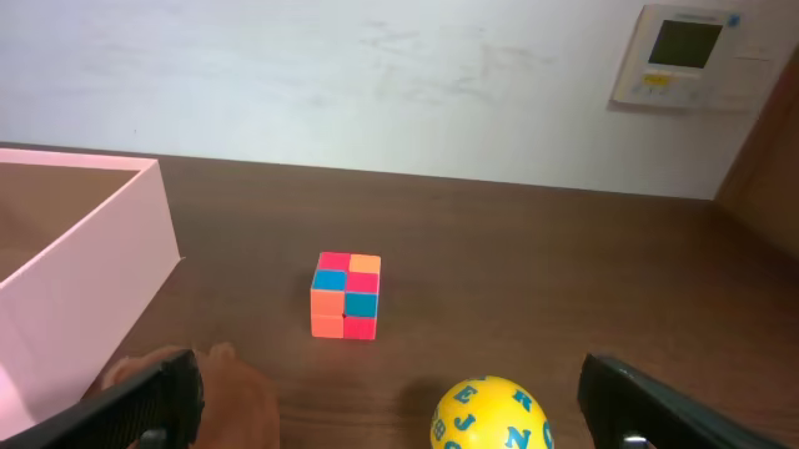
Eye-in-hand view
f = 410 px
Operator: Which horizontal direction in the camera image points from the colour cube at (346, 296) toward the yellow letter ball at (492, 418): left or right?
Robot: Right.
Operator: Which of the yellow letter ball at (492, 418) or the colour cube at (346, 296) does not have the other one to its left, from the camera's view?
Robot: The colour cube.
